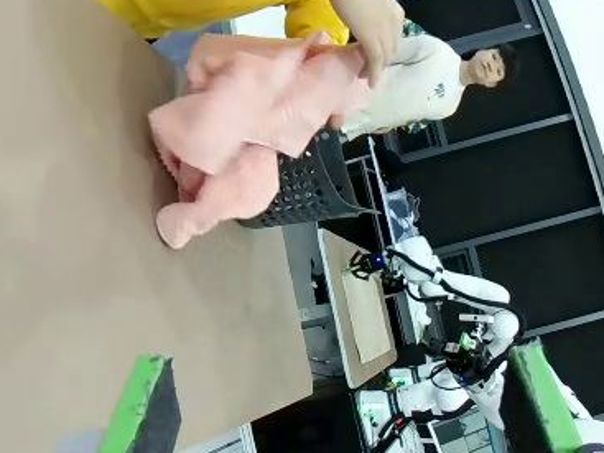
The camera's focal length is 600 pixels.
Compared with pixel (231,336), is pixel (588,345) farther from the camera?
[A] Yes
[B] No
A

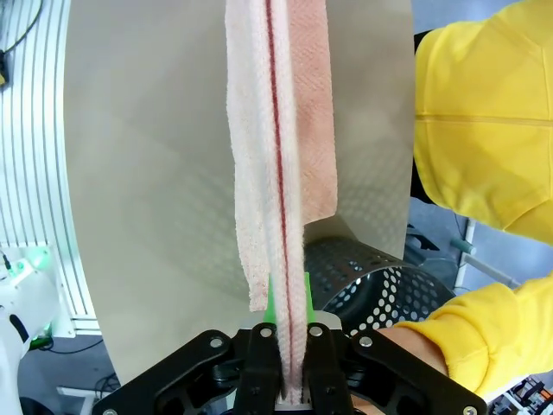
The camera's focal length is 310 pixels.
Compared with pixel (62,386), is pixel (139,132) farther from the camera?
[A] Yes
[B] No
B

